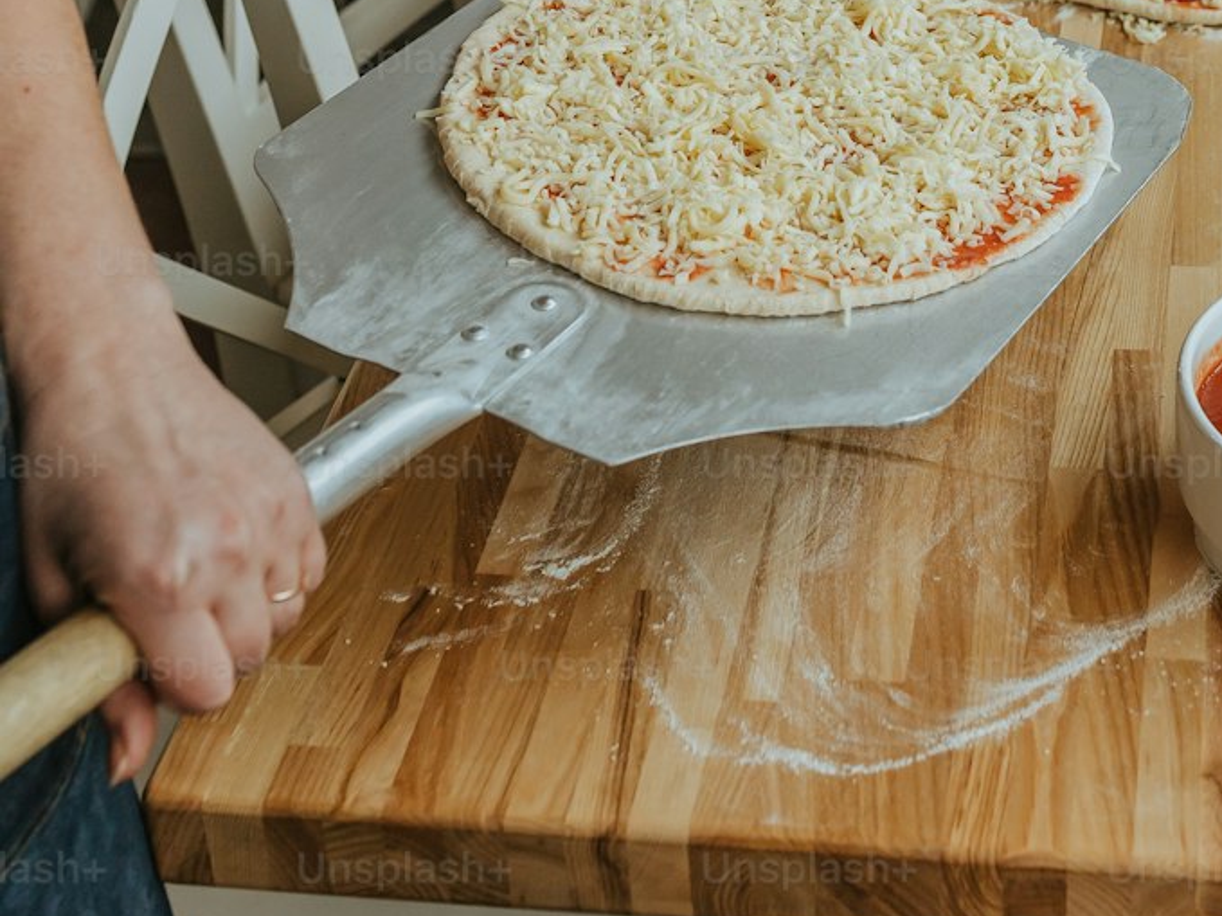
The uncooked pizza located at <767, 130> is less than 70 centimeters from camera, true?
no
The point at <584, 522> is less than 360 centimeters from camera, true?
yes
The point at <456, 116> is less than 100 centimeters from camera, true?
no
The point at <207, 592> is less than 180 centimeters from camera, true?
yes
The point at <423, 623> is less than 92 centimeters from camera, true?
no
